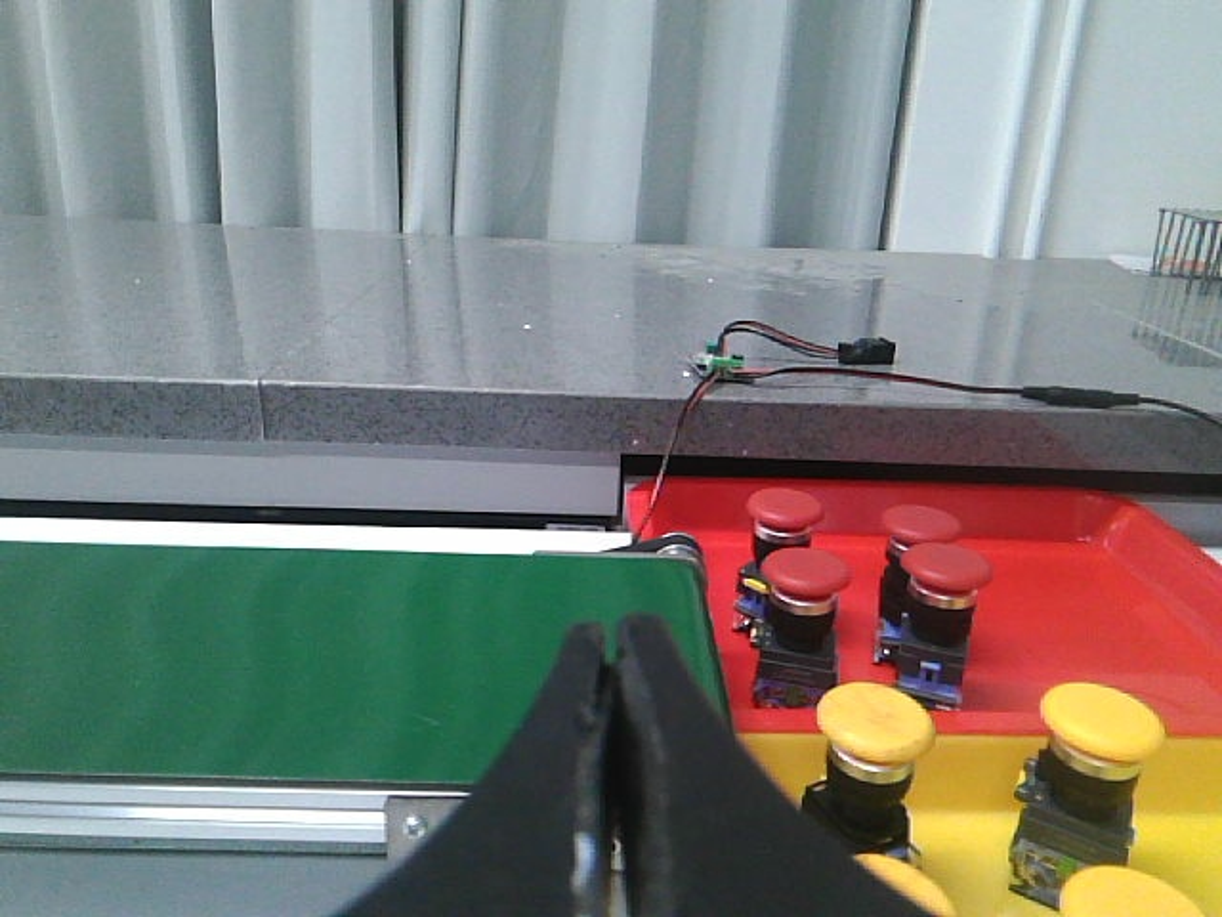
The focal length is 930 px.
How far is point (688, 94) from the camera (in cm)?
109.8
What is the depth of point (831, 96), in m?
1.117
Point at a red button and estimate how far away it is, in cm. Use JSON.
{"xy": [944, 568], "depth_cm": 41.3}
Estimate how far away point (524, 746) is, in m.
0.084
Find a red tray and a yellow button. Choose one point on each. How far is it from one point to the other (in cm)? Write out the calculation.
Red tray: at (1100, 593), depth ~ 54.9 cm
Yellow button: at (875, 725), depth ~ 31.2 cm
Offset across the image ~ 19.6 cm
Depth offset = 54.9 - 31.2 = 23.7 cm
Total distance = sqrt(offset across the image**2 + depth offset**2) = sqrt(19.6**2 + 23.7**2) = 30.8 cm
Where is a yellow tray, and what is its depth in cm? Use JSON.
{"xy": [961, 801], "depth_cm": 38.2}
